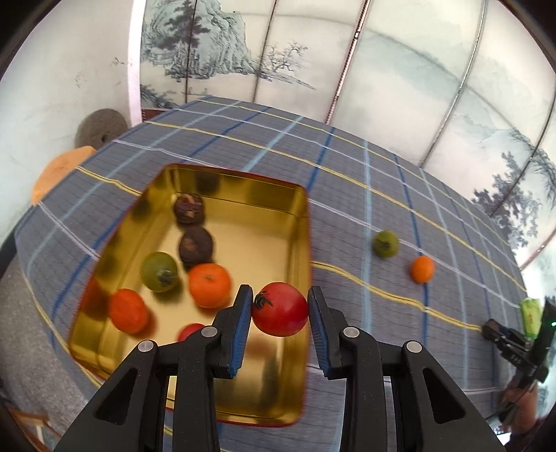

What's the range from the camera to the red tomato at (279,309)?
10.9 centimetres.
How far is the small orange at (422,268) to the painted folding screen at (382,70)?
83.2 centimetres.
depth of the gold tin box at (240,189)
25.1 centimetres.
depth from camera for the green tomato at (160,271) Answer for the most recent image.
15.9 centimetres.
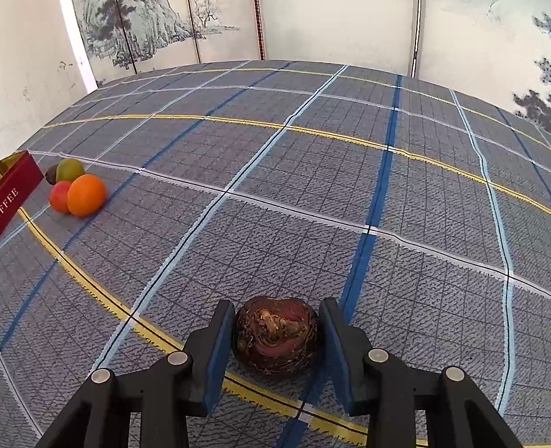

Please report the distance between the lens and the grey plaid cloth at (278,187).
19.4 centimetres.
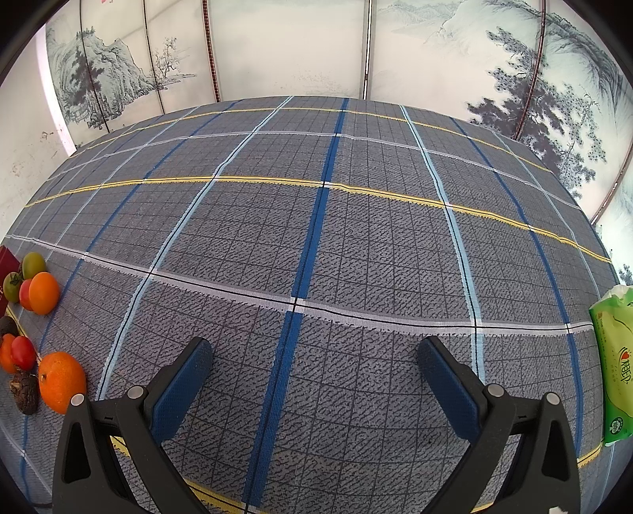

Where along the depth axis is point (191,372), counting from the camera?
8.5 centimetres.
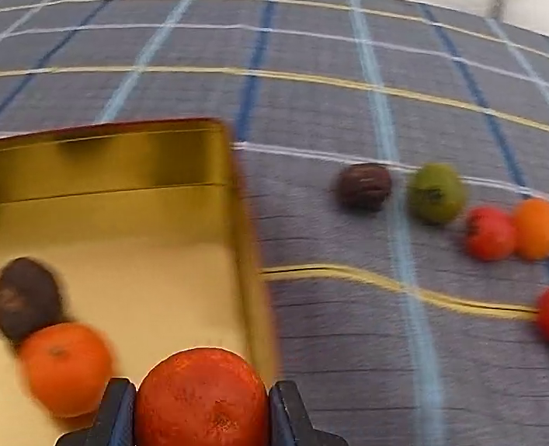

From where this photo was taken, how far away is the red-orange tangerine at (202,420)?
9.9 centimetres.
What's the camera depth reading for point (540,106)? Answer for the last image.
42.2 centimetres.
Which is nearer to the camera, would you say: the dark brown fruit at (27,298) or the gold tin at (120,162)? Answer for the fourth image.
The dark brown fruit.
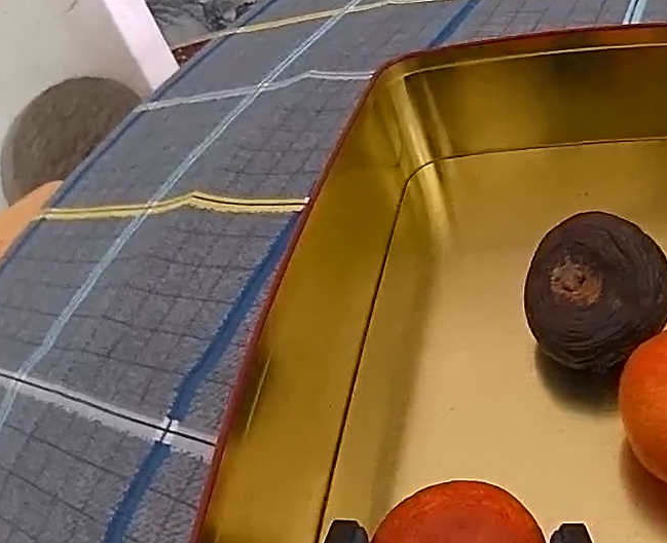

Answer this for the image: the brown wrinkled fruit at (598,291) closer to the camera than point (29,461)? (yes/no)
Yes.
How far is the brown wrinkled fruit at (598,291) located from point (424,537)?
7.7 centimetres.
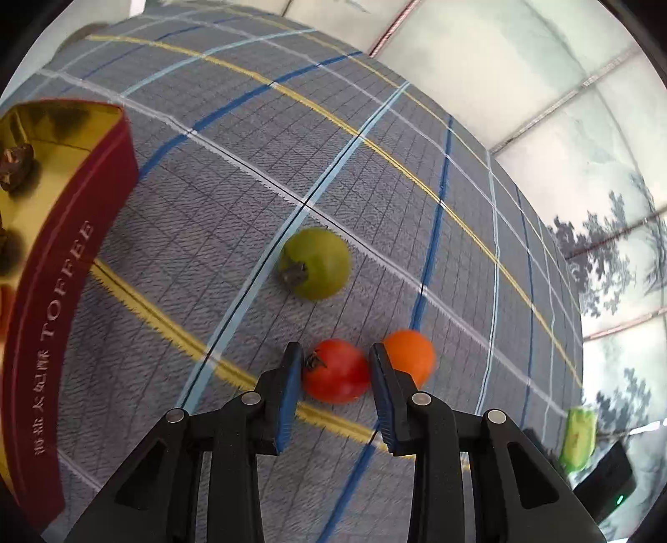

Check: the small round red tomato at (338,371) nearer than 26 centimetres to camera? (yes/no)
Yes.
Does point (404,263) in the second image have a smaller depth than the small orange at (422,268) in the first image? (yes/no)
Yes.
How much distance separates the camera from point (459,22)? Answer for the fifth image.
34.7 centimetres.
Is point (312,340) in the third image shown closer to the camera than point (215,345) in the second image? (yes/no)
No.
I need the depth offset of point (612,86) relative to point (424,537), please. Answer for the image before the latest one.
9.7 centimetres.
